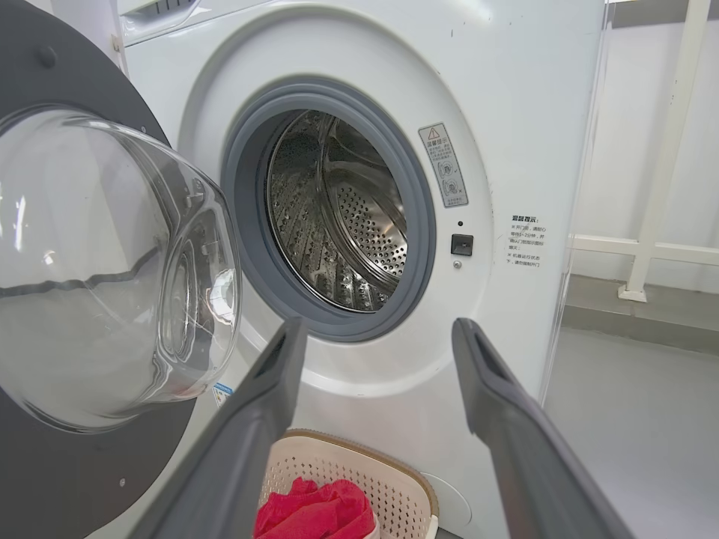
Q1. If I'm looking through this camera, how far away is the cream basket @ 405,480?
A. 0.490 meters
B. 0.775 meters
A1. A

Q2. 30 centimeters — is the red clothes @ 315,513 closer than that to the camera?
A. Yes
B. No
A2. B

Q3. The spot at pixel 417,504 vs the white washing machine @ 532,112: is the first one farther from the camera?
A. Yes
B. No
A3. A

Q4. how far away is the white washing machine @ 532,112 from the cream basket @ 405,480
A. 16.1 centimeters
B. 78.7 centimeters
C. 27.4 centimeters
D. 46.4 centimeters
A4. D

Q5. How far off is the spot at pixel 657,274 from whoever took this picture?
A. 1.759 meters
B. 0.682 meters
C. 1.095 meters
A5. C

